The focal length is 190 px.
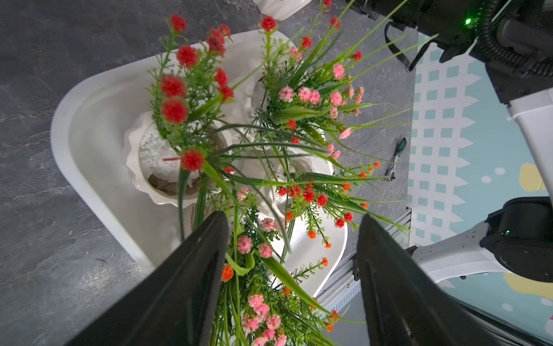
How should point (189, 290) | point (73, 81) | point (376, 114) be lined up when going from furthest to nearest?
point (376, 114) → point (73, 81) → point (189, 290)

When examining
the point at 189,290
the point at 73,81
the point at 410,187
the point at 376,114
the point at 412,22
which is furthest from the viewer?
the point at 410,187

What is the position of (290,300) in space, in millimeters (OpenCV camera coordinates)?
(13, 122, 191)

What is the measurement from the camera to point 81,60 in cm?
18.1

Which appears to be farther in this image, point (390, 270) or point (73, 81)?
point (73, 81)

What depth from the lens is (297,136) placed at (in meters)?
0.166

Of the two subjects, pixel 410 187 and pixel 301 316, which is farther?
pixel 410 187

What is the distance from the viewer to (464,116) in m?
0.587

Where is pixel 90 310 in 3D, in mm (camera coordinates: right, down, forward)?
(-181, 129, 186)

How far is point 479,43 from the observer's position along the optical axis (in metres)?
0.197

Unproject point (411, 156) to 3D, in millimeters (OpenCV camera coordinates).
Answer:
(496, -37, 712)

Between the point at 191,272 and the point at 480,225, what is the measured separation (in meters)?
0.520

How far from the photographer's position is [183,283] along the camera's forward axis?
60mm

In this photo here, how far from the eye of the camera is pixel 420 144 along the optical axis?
0.681m

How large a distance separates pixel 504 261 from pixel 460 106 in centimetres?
46.8

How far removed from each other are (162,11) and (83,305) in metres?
0.300

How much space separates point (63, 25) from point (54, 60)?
3.3 cm

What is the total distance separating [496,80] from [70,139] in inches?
16.35

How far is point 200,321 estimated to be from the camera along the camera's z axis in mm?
76

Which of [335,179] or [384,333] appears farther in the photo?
[335,179]

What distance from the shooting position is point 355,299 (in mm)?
524

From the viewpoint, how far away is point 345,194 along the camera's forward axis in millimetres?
204

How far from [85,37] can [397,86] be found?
2.270ft
